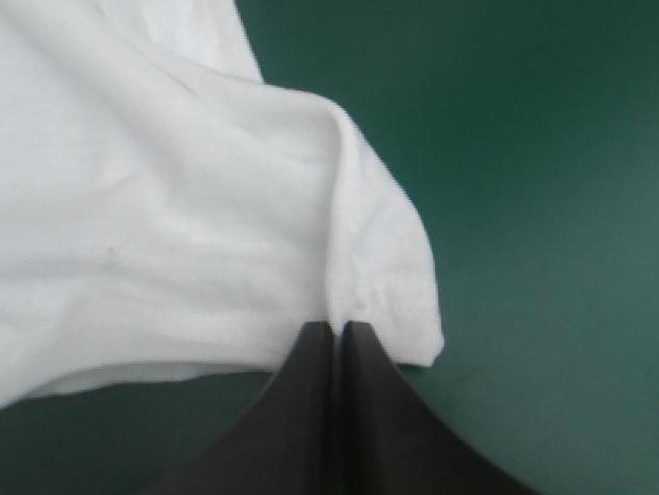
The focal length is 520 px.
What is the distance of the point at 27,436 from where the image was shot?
131mm

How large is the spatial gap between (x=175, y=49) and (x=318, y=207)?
0.07 metres

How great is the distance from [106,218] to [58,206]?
1.4 cm

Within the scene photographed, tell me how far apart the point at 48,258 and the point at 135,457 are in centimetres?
5.4

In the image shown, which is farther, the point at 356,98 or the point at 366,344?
the point at 356,98

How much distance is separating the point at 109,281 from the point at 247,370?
0.137 ft

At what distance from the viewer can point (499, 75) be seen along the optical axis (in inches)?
5.84

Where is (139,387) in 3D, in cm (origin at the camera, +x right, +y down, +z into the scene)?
(-4.6, 3.4, 13.0)

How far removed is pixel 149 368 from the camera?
0.13m

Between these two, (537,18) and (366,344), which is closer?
(366,344)

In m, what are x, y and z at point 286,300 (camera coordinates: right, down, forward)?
(-0.011, 0.013, 0.131)

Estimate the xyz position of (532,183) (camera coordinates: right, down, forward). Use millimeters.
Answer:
(54, -17, 139)

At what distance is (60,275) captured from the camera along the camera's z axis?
0.13 m

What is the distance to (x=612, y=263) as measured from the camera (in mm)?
132

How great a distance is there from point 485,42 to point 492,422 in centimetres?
10.5

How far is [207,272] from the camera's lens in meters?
0.13

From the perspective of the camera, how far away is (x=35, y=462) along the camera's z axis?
12.9 cm

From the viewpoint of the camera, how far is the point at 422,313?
0.13 meters

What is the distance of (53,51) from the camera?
0.507ft

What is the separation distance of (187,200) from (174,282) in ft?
0.08
